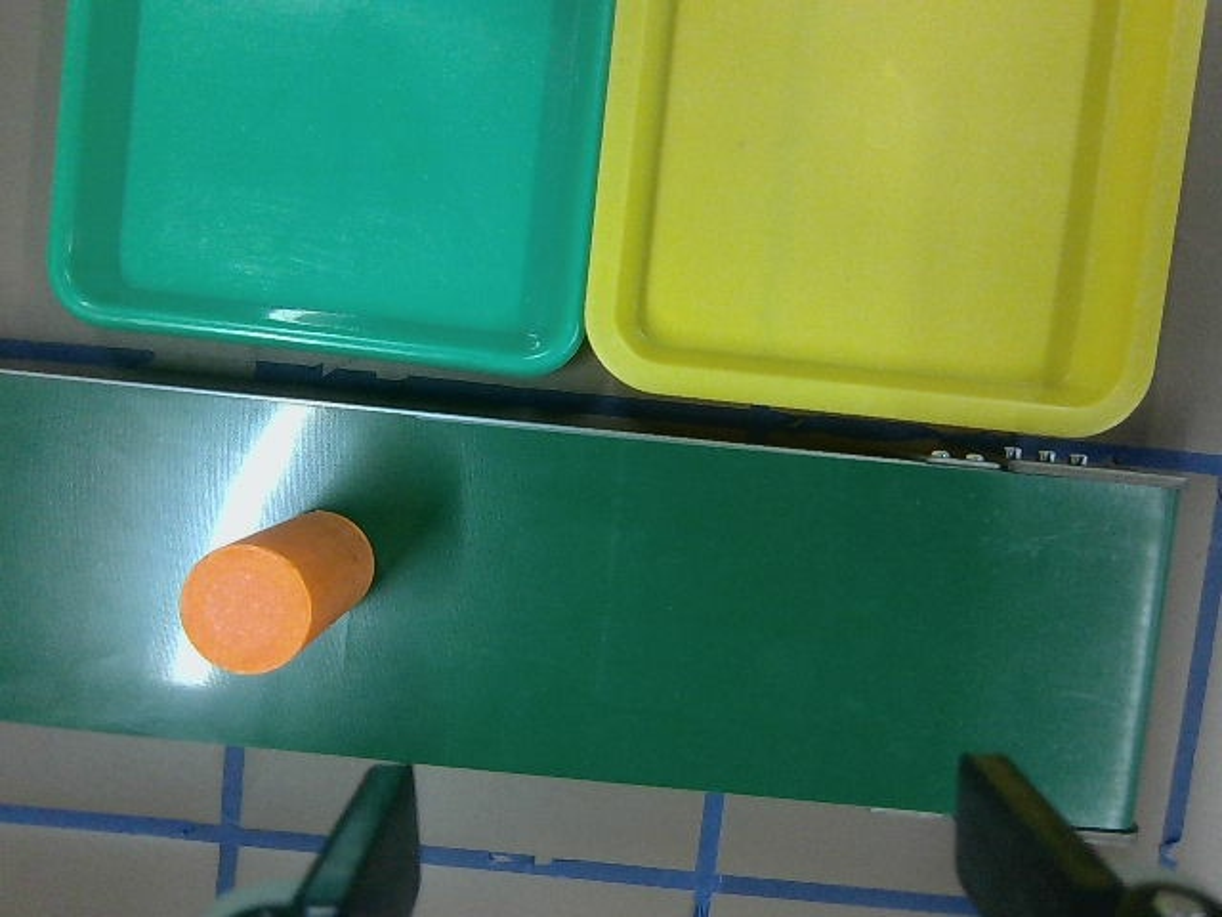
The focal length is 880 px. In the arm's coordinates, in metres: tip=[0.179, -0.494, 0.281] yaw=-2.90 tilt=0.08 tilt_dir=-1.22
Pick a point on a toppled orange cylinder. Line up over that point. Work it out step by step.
Toppled orange cylinder: at (270, 591)
Spot straight below the gripper: (650, 590)
Offset right in the picture ≈ -0.128 m
Offset up in the picture ≈ 0.016 m
Picture right, in the arm's axes = (cos(yaw), sin(yaw)) = (cos(-2.90), sin(-2.90)) = (-0.971, -0.239)
Picture up, in the arm's axes = (-sin(yaw), cos(yaw)) = (0.239, -0.971)
Move = offset right × picture right + offset up × picture up = -0.128 × (-0.971, -0.239) + 0.016 × (0.239, -0.971) = (0.128, 0.015) m
Goal = tip + move = (0.179, -0.494) + (0.128, 0.015) = (0.307, -0.479) m
Distance to move = √(0.128² + 0.015²) = 0.129 m
Lined up before the move (within 0.02 m)? 0.129 ≥ 0.02, so no
